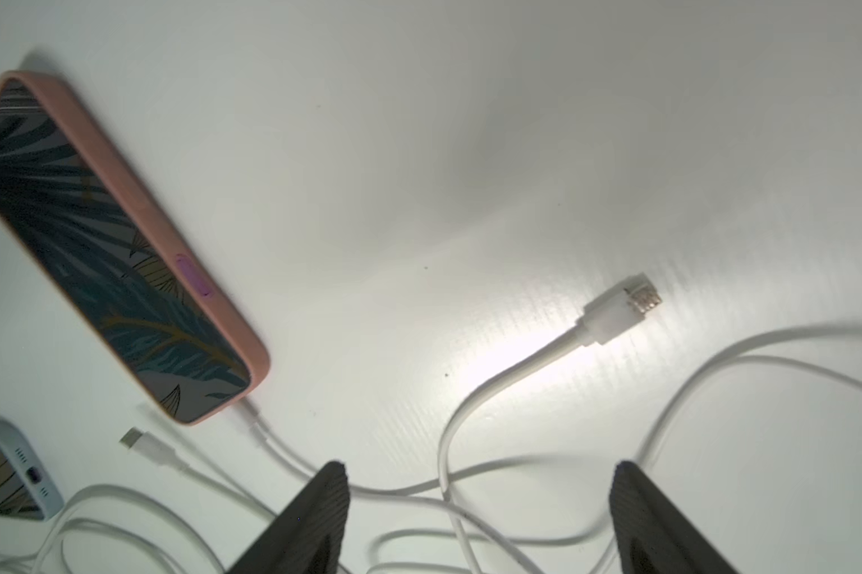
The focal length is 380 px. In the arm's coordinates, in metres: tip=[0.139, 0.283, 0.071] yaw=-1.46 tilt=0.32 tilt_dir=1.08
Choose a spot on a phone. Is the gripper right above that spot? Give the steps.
Phone: at (54, 178)
Where the gripper would land: (516, 365)
Offset right in the image ≈ -0.196 m
Offset up in the image ≈ 0.062 m
Image right, in the arm's axes = (cos(yaw), sin(yaw)) = (cos(-1.46), sin(-1.46)) = (0.111, -0.994)
Image up, in the arm's axes = (-sin(yaw), cos(yaw)) = (0.994, 0.111)
Move = offset right × image right + offset up × image up = -0.196 × (0.111, -0.994) + 0.062 × (0.994, 0.111) = (0.040, 0.202) m
Target = tip + move = (0.139, 0.283) + (0.040, 0.202) = (0.179, 0.485) m
Length of the move = √(0.040² + 0.202²) = 0.206 m
Lined up (within 0.02 m)? 0.206 ≥ 0.02, so no
